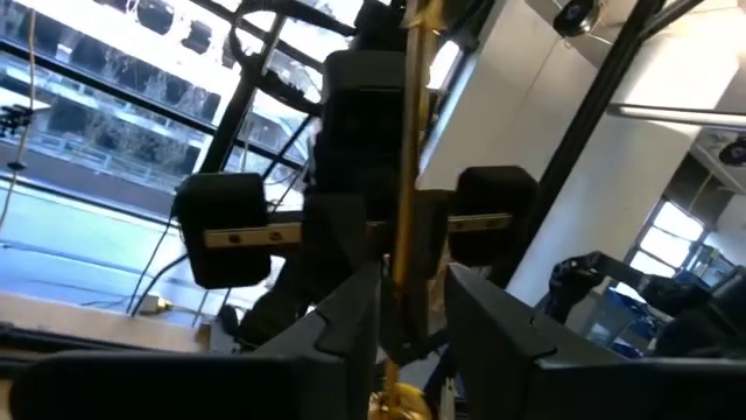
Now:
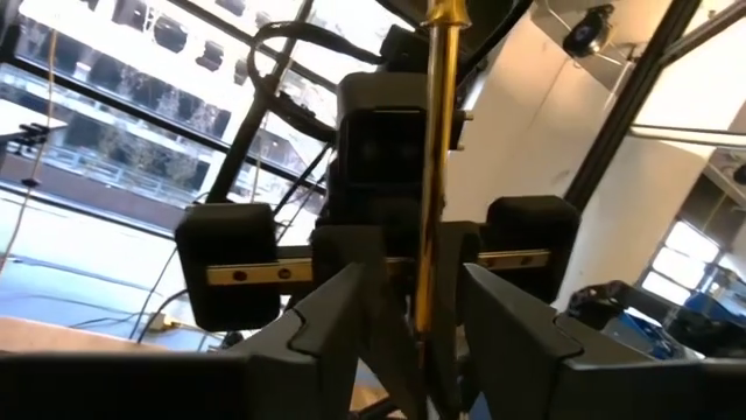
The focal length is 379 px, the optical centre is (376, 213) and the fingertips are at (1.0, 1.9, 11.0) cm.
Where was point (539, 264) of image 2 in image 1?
[502, 226]
